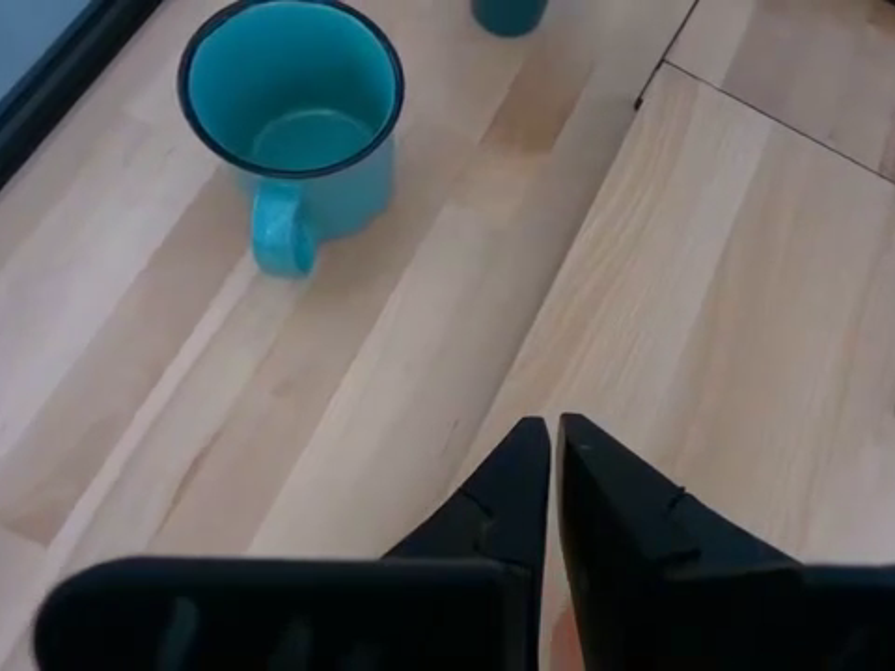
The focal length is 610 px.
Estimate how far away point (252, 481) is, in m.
0.349
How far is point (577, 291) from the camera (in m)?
0.363
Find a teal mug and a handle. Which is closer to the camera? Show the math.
Teal mug: pixel (291, 81), depth ≈ 37.3 cm
Handle: pixel (282, 243), depth ≈ 31.8 cm
Depths: 31.8 < 37.3
Closer: handle
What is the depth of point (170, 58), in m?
0.410
